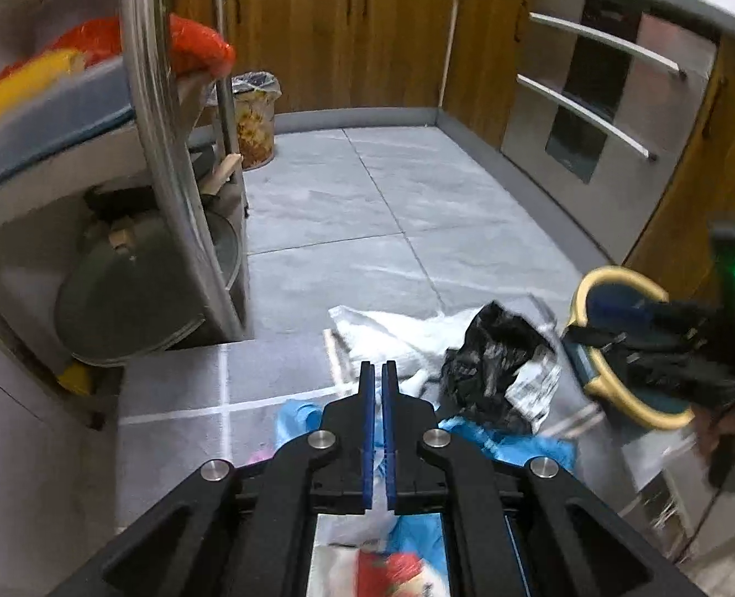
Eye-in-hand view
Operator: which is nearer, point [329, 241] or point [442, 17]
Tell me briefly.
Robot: Point [329, 241], it seems.
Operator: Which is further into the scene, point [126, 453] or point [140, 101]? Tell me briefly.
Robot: I think point [126, 453].
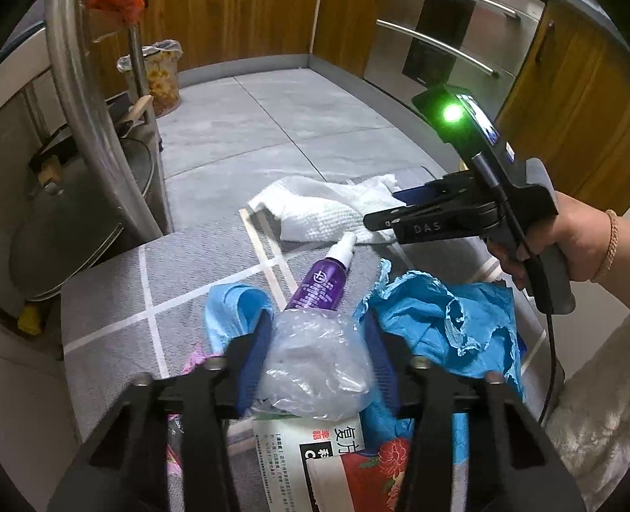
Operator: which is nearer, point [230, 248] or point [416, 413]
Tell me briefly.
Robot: Point [416, 413], it seems.
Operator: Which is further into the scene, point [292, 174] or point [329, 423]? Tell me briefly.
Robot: I think point [292, 174].
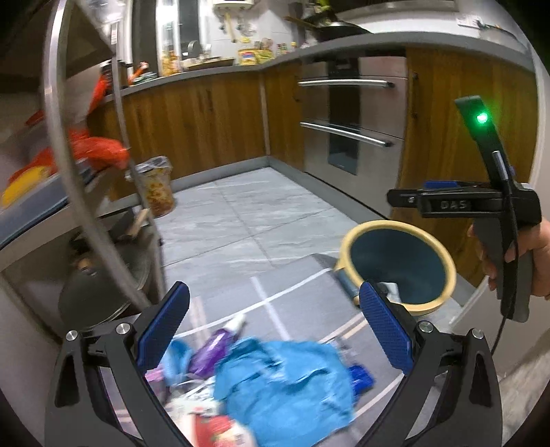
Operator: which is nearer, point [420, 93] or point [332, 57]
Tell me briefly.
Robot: Point [420, 93], it seems.
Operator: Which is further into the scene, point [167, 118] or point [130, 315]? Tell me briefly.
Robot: I think point [167, 118].
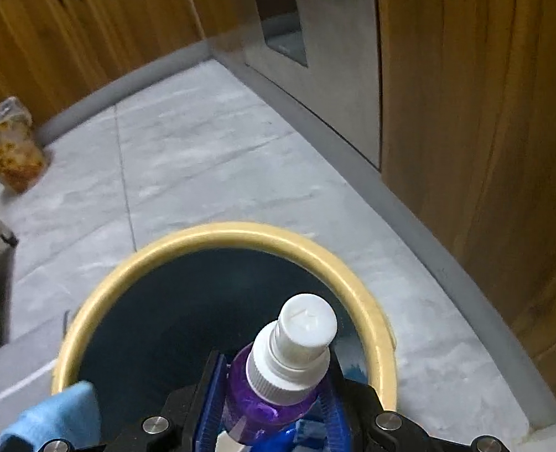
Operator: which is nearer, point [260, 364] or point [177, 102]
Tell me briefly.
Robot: Point [260, 364], it seems.
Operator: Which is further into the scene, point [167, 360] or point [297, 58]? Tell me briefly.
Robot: I think point [297, 58].
